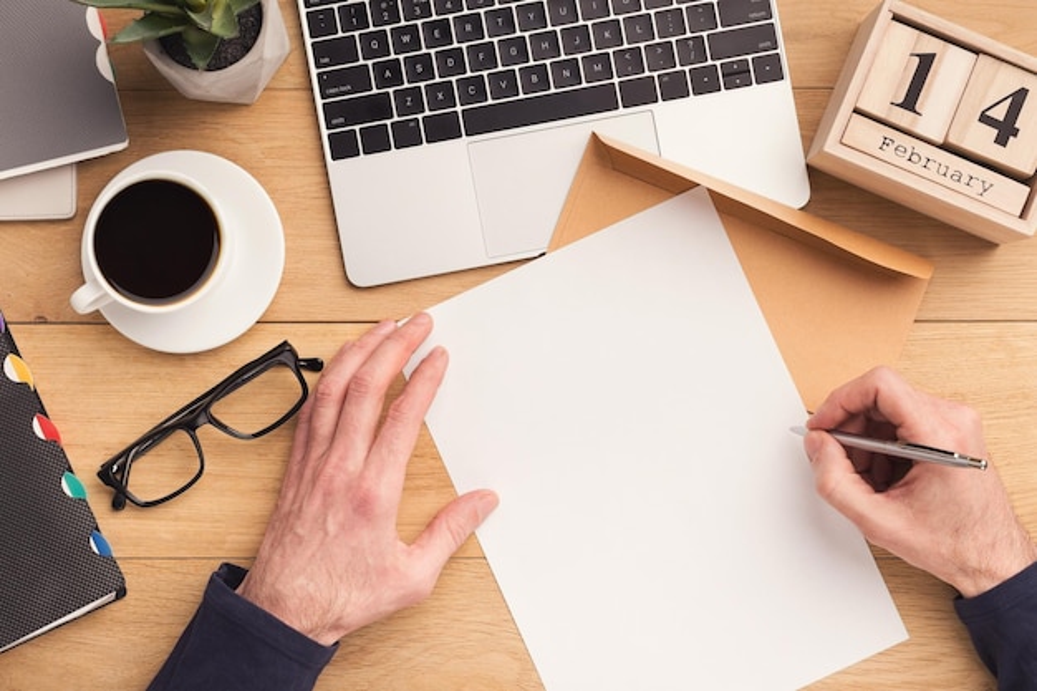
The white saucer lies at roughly 87.9 cm from the camera.
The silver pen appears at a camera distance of 84.1 cm.
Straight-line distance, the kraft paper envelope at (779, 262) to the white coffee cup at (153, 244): 37.6 cm.
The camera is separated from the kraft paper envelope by 89.4 cm.
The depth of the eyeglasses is 89.3 cm.
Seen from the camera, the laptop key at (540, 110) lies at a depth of 88.0 cm.
